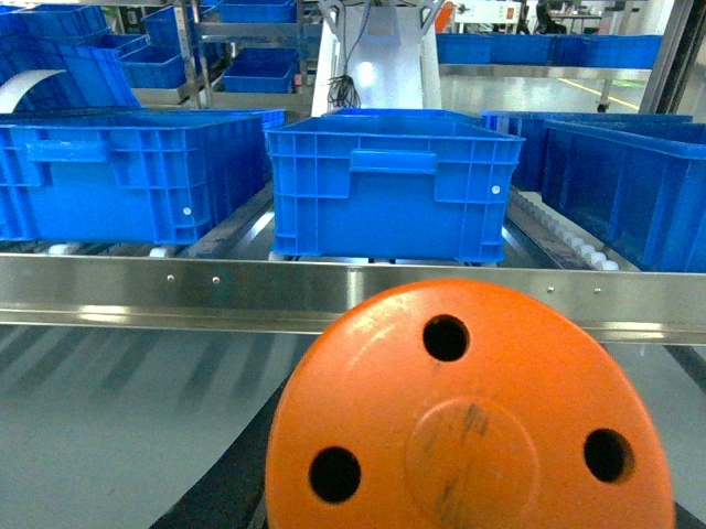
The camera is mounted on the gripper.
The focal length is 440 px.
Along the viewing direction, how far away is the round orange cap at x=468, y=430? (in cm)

6.8 centimetres

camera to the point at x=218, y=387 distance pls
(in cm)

88.2 centimetres

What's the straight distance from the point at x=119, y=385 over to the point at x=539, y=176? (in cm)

98.3 centimetres

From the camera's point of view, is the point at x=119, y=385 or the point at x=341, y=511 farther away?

the point at x=119, y=385

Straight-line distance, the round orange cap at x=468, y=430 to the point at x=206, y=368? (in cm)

94.1 centimetres

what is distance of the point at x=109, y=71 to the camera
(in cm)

123.7 centimetres

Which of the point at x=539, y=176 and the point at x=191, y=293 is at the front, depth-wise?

the point at x=191, y=293

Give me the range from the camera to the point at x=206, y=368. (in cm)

92.9 centimetres

